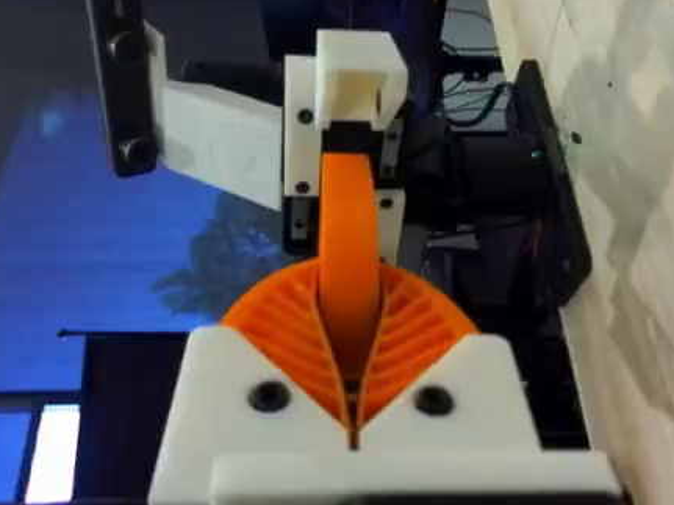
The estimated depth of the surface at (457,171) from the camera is 0.41 m.
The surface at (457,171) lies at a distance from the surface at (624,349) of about 0.16 m.
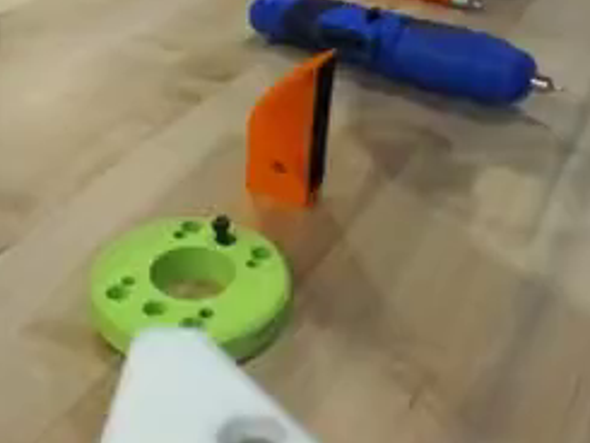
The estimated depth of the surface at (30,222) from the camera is 0.46 m.
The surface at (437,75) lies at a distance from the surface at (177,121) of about 0.17 m.
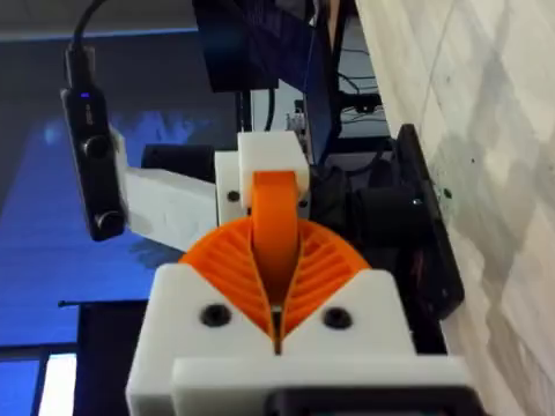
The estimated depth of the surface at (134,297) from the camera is 2.24 m.
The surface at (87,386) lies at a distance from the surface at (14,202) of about 1.38 m.
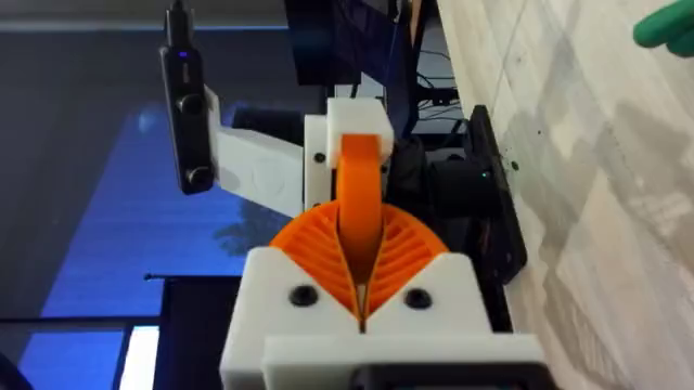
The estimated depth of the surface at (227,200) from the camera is 2.44 m.
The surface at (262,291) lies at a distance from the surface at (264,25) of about 3.28 m.
